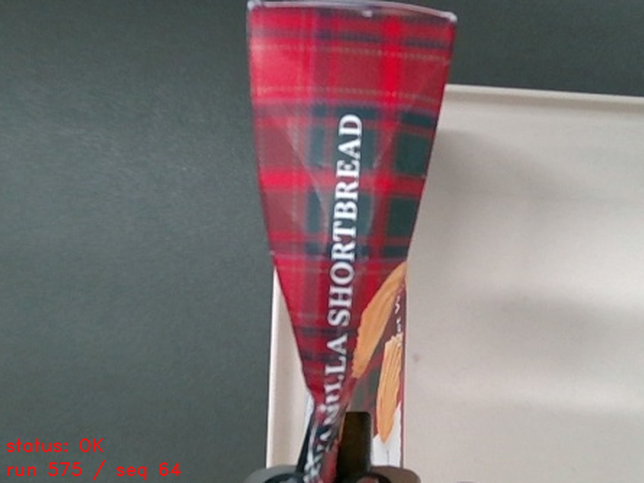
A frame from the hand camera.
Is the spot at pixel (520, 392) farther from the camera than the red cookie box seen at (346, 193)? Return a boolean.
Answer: true
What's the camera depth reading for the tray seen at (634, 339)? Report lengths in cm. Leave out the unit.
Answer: 26.0
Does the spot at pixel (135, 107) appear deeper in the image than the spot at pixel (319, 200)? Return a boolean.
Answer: true
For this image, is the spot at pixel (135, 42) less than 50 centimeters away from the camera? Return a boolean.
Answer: true
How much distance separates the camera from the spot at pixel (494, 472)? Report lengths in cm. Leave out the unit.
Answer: 26.8
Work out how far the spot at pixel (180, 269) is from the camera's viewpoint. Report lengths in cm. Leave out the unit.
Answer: 27.9
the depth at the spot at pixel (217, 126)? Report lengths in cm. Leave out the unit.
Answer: 27.5
